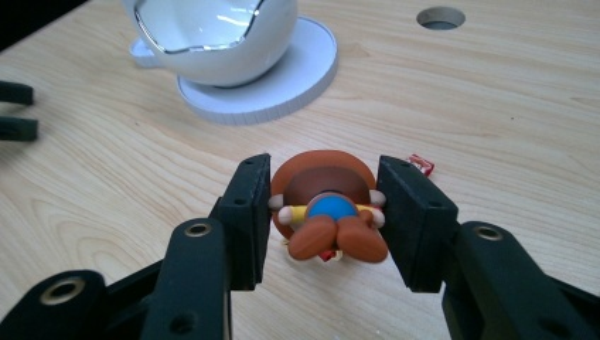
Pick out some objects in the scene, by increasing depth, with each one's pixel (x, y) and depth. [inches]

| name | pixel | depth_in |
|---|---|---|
| small red wrapper | [423, 165] | 8.3 |
| white round coaster | [307, 67] | 11.5 |
| white ceramic cup | [215, 43] | 12.3 |

